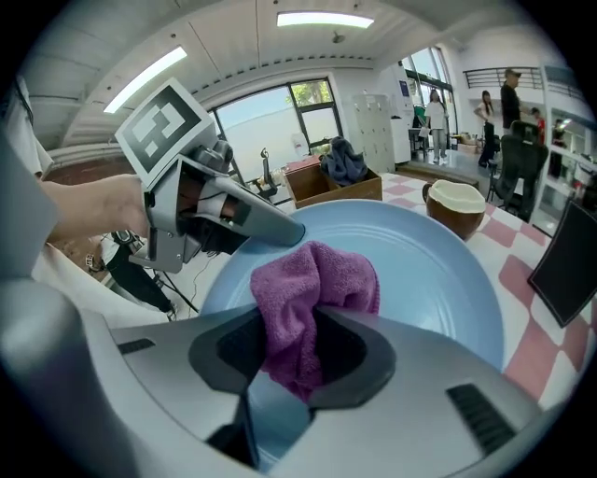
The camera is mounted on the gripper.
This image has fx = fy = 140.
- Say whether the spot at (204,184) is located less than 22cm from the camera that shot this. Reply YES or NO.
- YES
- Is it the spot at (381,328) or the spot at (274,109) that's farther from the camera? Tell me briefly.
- The spot at (274,109), by depth.
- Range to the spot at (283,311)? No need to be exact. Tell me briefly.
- Estimated at 8cm.
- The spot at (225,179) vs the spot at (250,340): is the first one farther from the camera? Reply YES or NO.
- YES
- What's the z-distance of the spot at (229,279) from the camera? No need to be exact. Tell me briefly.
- I'd estimate 13cm.
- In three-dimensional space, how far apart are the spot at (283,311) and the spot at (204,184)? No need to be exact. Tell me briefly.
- 11cm
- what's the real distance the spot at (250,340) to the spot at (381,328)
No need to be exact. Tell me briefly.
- 7cm
